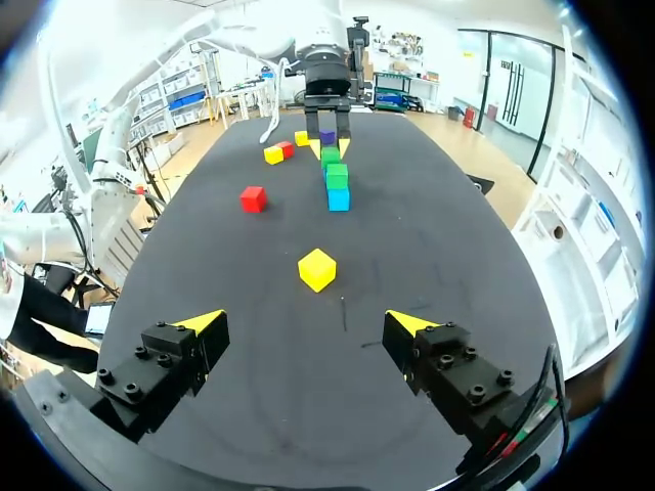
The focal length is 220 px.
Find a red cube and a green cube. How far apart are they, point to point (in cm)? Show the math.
Red cube: at (253, 198), depth: about 32.0 cm
Green cube: at (338, 171), depth: about 30.3 cm
Gap in the image plane: about 13.3 cm
Depth gap = 32.0 - 30.3 = 1.7 cm
Total distance = sqrt(gap in the image plane^2 + depth gap^2) = sqrt(13.3^2 + 1.7^2) = 13.4 cm
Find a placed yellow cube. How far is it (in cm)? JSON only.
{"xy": [301, 135], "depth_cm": 49.4}
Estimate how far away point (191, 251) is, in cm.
29.1
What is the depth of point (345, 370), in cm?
17.7
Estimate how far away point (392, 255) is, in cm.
26.8
